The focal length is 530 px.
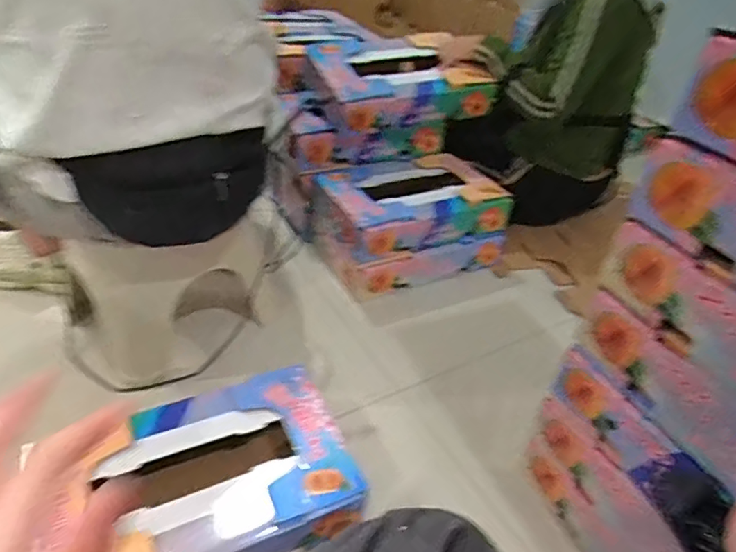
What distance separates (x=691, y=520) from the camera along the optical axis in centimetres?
28.8

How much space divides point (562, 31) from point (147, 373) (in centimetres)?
129.5

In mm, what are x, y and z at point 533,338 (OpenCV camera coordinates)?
(341, 128, 1085)

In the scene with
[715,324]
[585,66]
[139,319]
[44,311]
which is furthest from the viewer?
[585,66]

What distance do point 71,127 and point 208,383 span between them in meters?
0.494

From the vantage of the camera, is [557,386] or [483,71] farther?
[483,71]

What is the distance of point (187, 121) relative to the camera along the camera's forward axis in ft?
2.267

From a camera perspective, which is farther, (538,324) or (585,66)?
(585,66)

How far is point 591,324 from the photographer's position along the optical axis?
26.08 inches

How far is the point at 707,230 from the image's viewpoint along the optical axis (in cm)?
52.0

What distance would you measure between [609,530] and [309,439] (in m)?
0.418

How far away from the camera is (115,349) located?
0.888 metres

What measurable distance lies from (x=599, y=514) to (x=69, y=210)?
828 mm

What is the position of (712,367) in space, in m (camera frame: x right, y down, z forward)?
(0.344, 0.091, 0.524)

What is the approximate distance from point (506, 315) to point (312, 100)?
0.637 metres

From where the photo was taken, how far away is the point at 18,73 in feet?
2.085

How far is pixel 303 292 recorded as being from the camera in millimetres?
1200

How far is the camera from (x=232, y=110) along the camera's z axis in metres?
0.734

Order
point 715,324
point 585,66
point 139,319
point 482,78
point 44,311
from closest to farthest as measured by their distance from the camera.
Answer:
point 715,324
point 139,319
point 44,311
point 482,78
point 585,66

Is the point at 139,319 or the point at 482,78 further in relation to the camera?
the point at 482,78

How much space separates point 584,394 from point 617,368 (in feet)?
0.209

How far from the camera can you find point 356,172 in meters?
1.256

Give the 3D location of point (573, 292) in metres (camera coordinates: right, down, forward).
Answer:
(0.471, 0.039, 1.204)
